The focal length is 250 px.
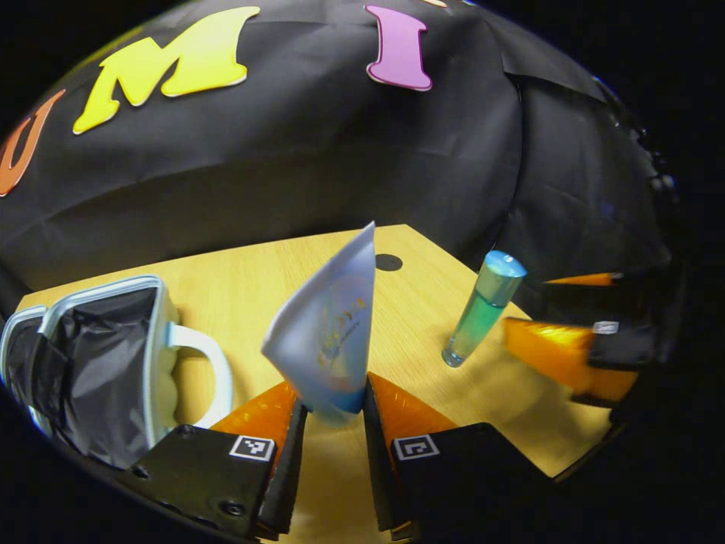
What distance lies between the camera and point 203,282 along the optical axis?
1.042 feet

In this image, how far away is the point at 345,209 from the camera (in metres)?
0.480

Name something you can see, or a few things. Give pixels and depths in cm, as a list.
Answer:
- tube (331, 333): 8.2 cm
- small round black disc (387, 261): 41.5 cm

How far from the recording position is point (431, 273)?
1.301 ft

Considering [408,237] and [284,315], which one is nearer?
[284,315]

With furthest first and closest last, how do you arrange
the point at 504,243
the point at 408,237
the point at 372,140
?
the point at 504,243, the point at 408,237, the point at 372,140

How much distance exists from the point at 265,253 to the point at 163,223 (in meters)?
0.209

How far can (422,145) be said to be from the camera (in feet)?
1.520

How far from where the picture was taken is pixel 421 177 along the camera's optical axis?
51.2cm

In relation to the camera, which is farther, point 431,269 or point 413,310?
point 431,269

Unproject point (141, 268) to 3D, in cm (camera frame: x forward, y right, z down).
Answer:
(32.5, -42.7, -1.1)

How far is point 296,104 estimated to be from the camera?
30.5 cm

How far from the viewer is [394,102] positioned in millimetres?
372

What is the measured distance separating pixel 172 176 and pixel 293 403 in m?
0.412

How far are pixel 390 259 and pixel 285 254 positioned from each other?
7.28 inches

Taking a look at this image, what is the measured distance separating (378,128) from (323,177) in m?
0.161

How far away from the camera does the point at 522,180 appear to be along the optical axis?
1.630ft

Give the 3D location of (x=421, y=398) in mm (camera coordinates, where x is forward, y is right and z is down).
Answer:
(205, 61, 141)
